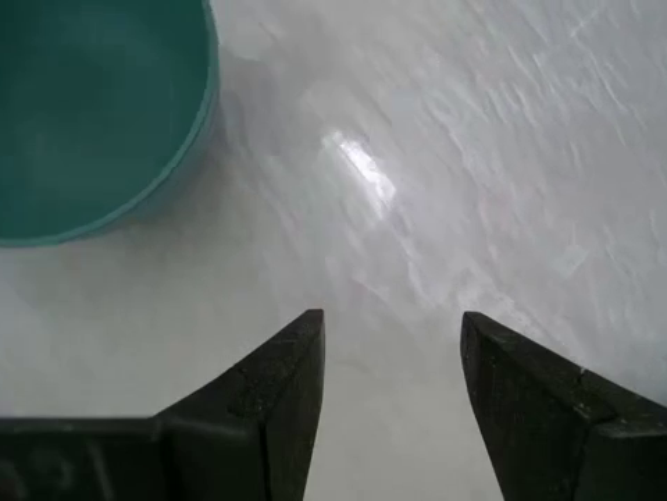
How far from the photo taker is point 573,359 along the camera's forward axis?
24.9 cm

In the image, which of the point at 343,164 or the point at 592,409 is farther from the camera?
the point at 343,164

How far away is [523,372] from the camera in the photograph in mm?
73

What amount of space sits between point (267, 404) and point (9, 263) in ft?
0.825

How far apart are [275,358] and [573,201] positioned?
0.788 ft

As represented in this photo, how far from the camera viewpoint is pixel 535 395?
0.069m

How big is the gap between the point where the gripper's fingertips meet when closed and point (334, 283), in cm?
14.4

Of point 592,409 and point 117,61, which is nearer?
point 592,409

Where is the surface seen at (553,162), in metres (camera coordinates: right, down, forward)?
(0.131, -0.052, 0.262)

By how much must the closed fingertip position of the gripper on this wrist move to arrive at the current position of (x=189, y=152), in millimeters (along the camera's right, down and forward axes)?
(-74, -59, 78)

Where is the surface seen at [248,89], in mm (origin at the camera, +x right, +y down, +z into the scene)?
(-49, -93, 264)

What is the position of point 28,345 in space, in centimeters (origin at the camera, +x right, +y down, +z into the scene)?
(-16.3, 5.1, 24.6)

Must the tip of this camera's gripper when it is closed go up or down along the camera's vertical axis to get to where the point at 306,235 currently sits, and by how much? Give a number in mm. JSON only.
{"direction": "up", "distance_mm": 27}

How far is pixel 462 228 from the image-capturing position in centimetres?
25.6

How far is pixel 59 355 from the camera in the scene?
0.246m

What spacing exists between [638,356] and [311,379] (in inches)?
9.55

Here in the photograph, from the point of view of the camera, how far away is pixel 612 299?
0.829 feet

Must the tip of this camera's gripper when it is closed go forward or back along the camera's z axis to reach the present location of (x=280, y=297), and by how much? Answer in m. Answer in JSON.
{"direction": "forward", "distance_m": 0.142}

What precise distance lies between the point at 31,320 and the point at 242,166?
14.1 centimetres

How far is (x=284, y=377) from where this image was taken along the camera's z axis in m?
0.072

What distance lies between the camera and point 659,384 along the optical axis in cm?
24.7

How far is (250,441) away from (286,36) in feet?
0.855

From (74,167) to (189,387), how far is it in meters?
0.134

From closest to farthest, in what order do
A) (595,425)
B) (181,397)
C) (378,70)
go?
(595,425)
(181,397)
(378,70)

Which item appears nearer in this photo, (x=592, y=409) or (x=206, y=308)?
(x=592, y=409)

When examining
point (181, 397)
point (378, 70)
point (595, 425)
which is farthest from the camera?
point (378, 70)

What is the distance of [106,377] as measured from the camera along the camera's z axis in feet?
0.803
